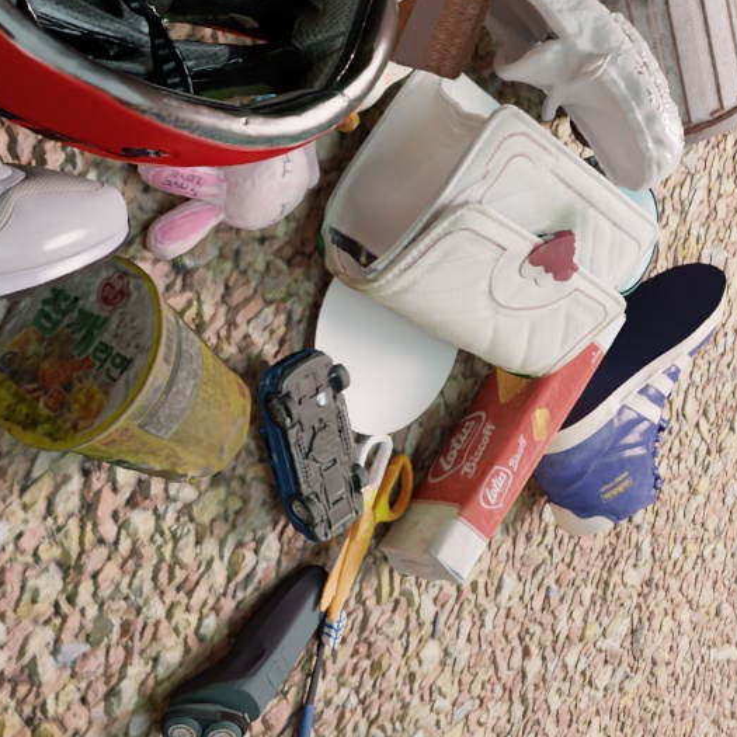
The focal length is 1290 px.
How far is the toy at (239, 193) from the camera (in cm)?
68.3
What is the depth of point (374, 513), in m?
0.806
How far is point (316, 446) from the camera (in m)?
0.739
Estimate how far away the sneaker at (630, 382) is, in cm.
98.3
